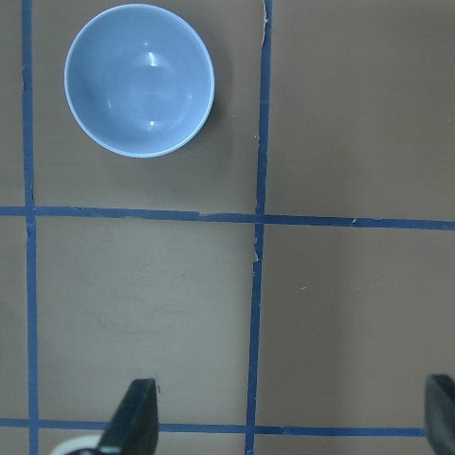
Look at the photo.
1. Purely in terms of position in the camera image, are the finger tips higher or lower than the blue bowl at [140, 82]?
lower
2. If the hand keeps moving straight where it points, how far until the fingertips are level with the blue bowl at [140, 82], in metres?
0.303 m
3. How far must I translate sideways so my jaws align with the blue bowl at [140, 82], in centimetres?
12.9 cm left
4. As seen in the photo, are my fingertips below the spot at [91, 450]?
no
